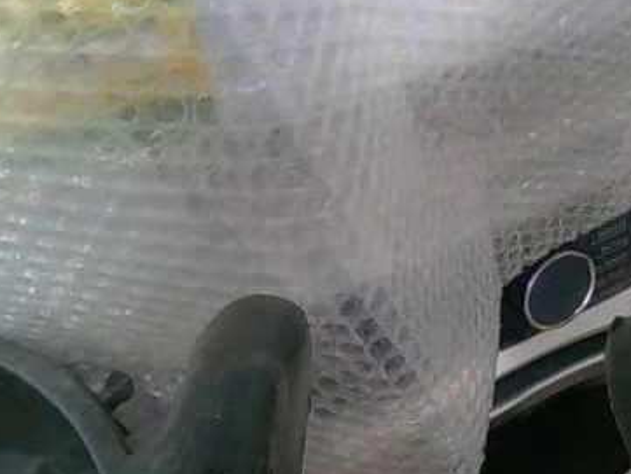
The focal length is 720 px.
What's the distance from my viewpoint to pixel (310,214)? 185 millimeters
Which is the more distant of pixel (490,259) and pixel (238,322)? pixel (490,259)
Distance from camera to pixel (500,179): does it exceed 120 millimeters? yep
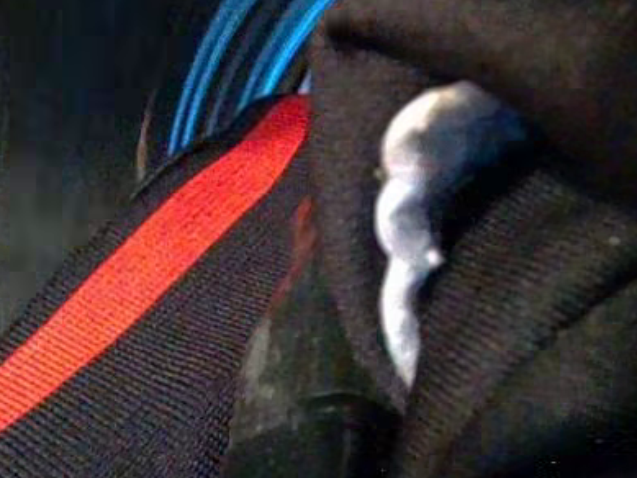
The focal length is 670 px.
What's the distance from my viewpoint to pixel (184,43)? 450 millimeters
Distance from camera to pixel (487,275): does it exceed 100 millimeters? nope
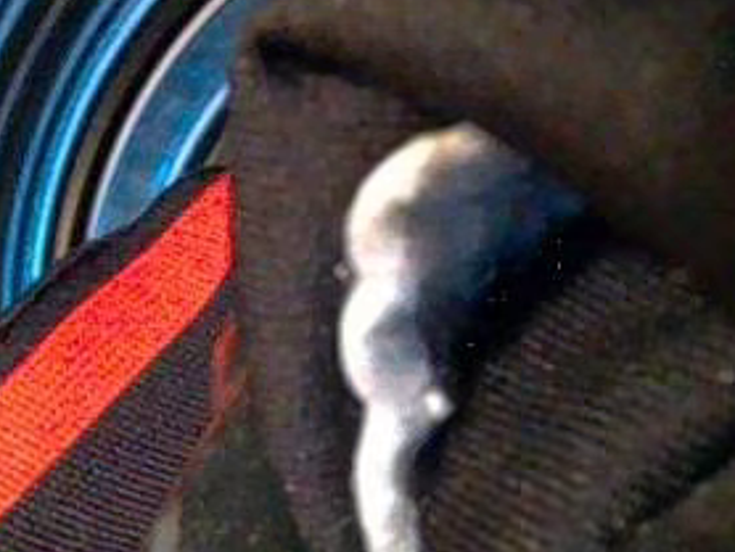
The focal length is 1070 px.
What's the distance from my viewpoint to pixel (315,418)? 61 millimeters
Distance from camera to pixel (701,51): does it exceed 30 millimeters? yep
